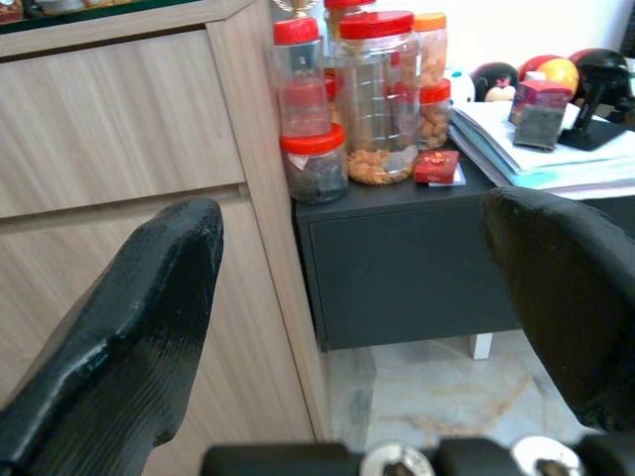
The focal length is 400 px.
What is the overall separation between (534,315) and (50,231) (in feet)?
1.639

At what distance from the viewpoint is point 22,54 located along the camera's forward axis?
35.1cm

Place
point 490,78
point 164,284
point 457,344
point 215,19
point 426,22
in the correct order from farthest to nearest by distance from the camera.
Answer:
point 457,344 > point 490,78 > point 426,22 > point 215,19 > point 164,284

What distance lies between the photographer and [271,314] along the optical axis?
536mm

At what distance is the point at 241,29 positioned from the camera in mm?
396

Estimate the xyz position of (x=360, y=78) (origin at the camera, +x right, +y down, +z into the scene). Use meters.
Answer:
(0.073, -0.243, 0.626)

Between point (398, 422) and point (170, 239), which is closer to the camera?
point (170, 239)

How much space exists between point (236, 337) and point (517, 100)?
1.995ft

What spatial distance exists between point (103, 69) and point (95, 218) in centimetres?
16.7

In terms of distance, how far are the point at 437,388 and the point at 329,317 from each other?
392 mm

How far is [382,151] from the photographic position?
68.7 cm

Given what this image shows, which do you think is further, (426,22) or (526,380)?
(526,380)

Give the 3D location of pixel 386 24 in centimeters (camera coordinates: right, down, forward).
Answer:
(10.4, -30.1, 57.4)

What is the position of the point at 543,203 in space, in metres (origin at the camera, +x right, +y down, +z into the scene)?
(0.045, -0.006, 0.079)

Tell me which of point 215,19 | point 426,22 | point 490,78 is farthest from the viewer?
point 490,78

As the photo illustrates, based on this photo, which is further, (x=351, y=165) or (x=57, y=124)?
(x=351, y=165)

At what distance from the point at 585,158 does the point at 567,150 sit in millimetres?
31

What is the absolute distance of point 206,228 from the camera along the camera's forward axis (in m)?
0.083

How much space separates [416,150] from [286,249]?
1.114 feet

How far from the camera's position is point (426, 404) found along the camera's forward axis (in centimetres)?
93.2

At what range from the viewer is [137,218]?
1.460ft

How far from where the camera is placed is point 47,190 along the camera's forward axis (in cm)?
42.1

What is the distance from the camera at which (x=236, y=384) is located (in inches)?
24.42
